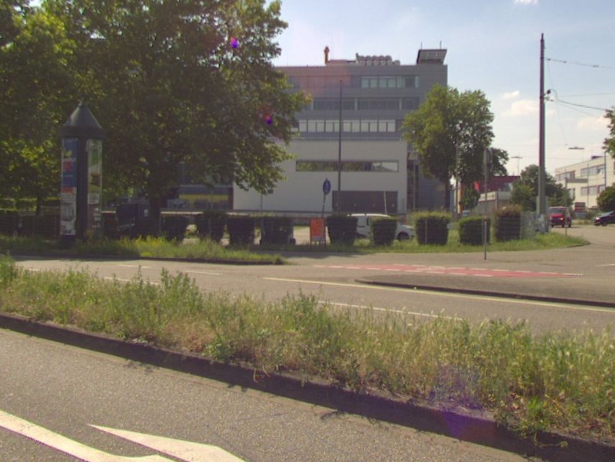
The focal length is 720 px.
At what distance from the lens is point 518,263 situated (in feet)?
78.0

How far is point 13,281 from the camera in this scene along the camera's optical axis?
32.9ft

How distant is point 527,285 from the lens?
15.7 m

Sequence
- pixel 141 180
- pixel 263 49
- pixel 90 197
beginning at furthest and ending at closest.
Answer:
pixel 141 180 > pixel 263 49 > pixel 90 197

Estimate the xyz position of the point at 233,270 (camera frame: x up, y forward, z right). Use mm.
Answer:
(-1084, 20644, -2120)

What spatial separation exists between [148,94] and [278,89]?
325 inches

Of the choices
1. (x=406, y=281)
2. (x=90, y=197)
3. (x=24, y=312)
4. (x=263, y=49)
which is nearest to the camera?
(x=24, y=312)

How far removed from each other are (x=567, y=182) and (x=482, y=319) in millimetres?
29961

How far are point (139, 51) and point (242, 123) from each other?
241 inches

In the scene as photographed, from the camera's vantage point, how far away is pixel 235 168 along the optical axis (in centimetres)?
3886

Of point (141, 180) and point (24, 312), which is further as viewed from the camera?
point (141, 180)

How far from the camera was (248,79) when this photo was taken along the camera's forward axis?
133ft

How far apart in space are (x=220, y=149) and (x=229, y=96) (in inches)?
124

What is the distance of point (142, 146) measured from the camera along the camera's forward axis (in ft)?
102

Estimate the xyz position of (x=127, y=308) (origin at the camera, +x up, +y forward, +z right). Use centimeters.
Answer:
(-80, 769, -192)

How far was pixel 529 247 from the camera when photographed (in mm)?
30848

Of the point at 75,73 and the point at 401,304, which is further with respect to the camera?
the point at 75,73

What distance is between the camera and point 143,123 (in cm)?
3274

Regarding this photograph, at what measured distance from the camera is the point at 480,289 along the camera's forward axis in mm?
14437

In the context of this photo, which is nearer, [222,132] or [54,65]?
[54,65]

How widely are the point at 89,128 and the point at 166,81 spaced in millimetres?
7726

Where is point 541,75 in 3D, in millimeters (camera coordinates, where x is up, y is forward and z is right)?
(7677, 36318, 11912)

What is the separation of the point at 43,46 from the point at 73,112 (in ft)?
10.7
